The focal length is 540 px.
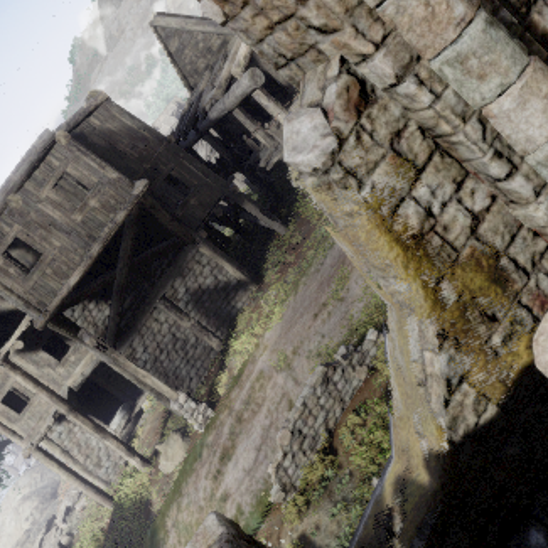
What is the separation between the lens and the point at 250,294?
19.2 m

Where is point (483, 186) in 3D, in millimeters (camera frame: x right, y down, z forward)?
(2005, -886, 5712)

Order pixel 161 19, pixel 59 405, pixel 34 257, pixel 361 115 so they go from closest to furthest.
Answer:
pixel 361 115, pixel 59 405, pixel 161 19, pixel 34 257

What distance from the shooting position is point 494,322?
231 inches

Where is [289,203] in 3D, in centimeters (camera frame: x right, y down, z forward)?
(42, -279, 2113)

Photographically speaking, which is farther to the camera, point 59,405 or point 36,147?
point 59,405

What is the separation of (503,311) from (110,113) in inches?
588

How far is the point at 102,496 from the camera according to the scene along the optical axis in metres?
20.2

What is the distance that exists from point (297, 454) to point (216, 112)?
1256 cm

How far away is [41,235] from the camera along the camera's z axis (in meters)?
14.6

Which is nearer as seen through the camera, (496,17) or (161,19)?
(496,17)

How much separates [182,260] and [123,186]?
3791 millimetres

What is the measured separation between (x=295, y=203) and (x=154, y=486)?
11.1 m

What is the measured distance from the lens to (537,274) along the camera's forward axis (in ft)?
19.9

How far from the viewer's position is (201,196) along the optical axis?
1861cm

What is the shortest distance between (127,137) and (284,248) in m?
6.66

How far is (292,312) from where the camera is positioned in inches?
610

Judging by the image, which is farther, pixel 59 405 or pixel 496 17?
pixel 59 405

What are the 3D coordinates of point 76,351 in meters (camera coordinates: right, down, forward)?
(-7.51, 2.90, 19.52)

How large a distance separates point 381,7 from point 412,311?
292cm

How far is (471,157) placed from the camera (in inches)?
213

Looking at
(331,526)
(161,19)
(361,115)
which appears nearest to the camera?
(361,115)

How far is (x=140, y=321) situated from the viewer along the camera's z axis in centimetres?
1779
